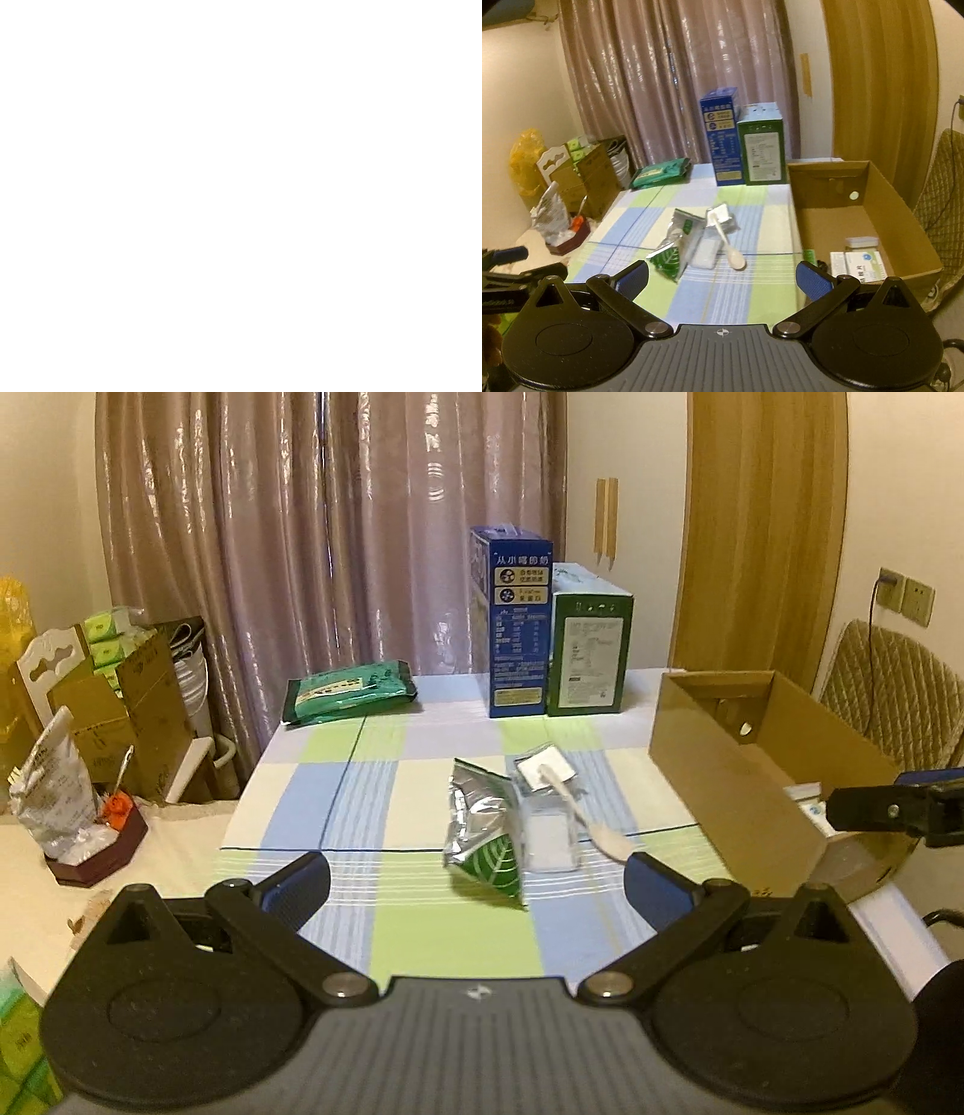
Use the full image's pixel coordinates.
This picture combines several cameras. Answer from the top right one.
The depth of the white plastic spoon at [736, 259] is 17.8 inches.
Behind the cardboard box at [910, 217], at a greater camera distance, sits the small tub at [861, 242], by 2.8 inches.
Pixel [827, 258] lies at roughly 16.4 inches from the camera.
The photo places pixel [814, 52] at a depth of 27.7 inches.
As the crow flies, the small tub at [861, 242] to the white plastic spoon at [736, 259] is 9.9 inches.
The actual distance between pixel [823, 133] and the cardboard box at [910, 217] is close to 25.9 inches.
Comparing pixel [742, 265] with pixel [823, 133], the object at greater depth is pixel [823, 133].
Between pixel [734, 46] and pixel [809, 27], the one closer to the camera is pixel [809, 27].
